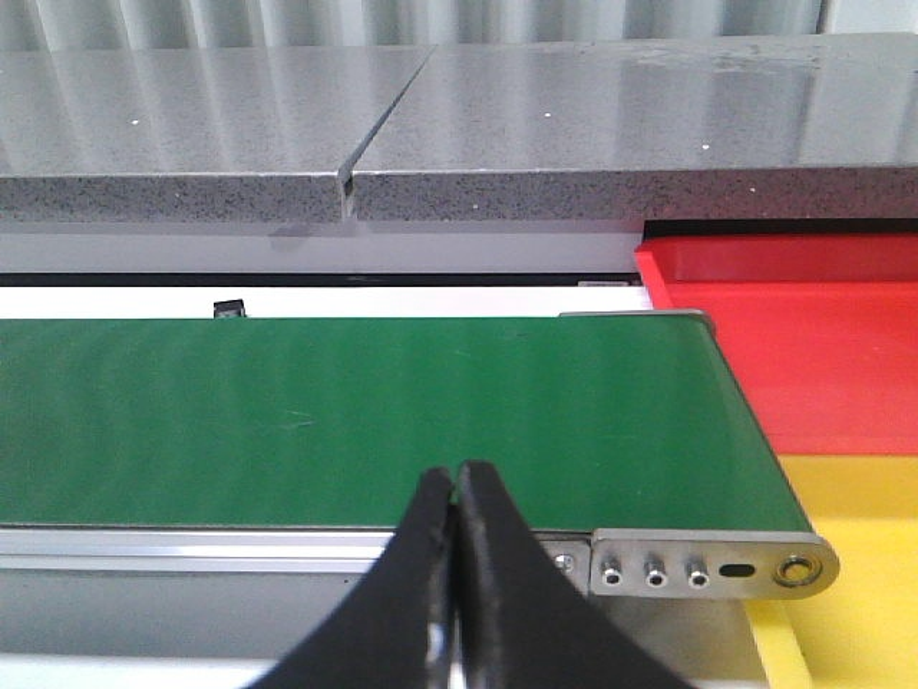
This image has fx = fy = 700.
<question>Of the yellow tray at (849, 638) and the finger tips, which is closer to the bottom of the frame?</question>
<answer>The yellow tray at (849, 638) is nearer the bottom of the frame than the finger tips.</answer>
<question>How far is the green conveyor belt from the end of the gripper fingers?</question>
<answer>roughly 19.0 centimeters</answer>
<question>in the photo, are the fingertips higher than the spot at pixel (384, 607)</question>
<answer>Yes.</answer>
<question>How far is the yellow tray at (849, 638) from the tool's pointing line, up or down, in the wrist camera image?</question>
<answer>Nudge it 13.9 centimeters down.</answer>
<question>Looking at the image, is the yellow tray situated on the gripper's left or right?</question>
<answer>It's right for the yellow tray.</answer>
